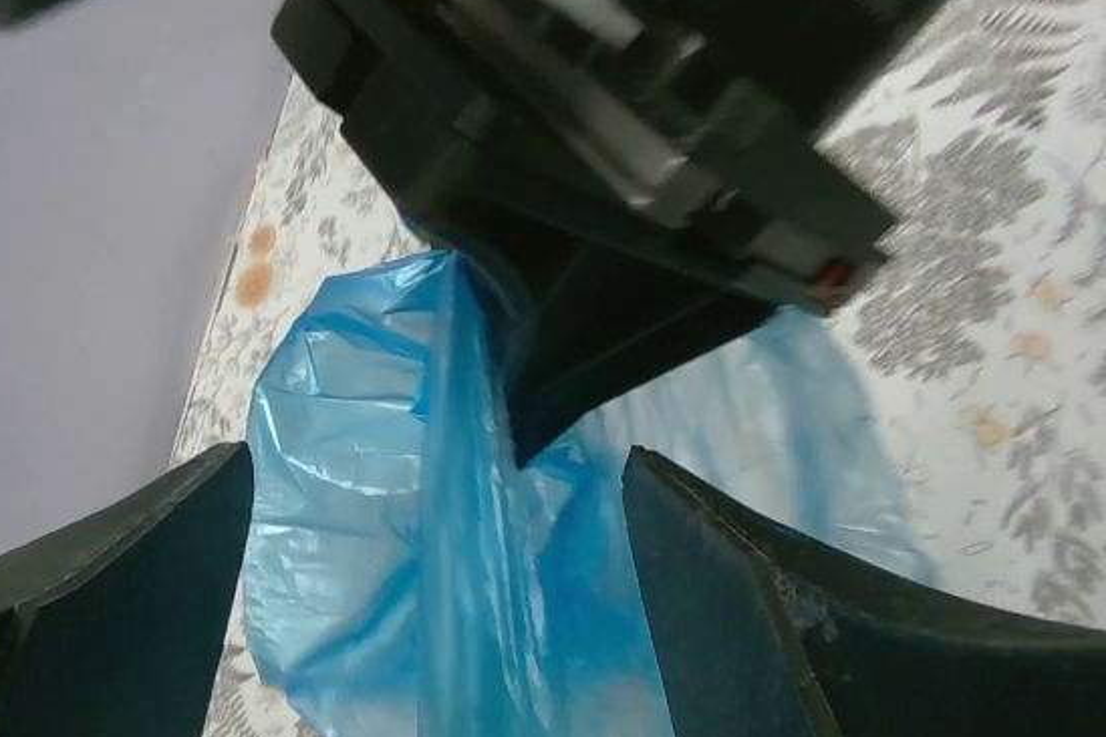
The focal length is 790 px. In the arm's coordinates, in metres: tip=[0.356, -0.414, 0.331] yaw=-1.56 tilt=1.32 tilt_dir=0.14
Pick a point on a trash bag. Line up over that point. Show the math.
Trash bag: pixel (446, 613)
Where the gripper would land: (438, 465)
Gap right in the picture ≈ -0.001 m
Gap up in the picture ≈ -0.027 m
Picture right, in the arm's axes = (cos(yaw), sin(yaw)) = (cos(-1.56), sin(-1.56)) = (0.011, -1.000)
Picture up, in the arm's axes = (-sin(yaw), cos(yaw)) = (1.000, 0.011)
Move = gap right × picture right + gap up × picture up = -0.001 × (0.011, -1.000) + (-0.027) × (1.000, 0.011) = (-0.027, 0.001) m
Target = tip + move = (0.356, -0.414) + (-0.027, 0.001) = (0.329, -0.413) m
Length of the move = √((-0.027)² + 0.001²) = 0.027 m
Lined up before moving (within 0.02 m)? 0.027 ≥ 0.02, so no
